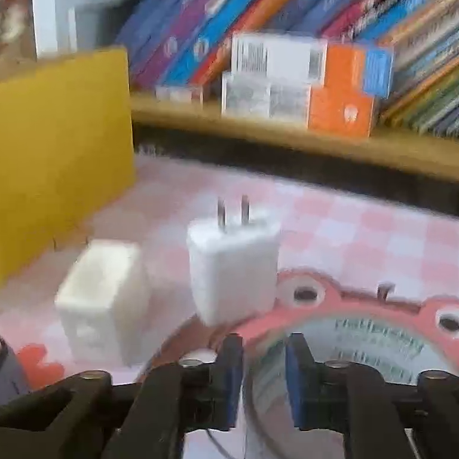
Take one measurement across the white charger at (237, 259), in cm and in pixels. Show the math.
True size ≈ 4.5 cm
Endpoints: (189, 264), (277, 256)
Apparent size = √((277 - 189)² + (264 - 256)²) = 88 px
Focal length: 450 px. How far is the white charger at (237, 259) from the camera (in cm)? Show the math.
Depth = focal length × true size / apparent size = 450 × 4.5 / 88 = 23.0 cm
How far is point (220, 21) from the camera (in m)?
0.44
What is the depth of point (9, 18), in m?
0.50
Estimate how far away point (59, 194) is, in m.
0.30
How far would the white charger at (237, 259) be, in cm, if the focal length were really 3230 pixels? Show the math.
Depth = focal length × true size / apparent size = 3230 × 4.5 / 88 = 165.2 cm
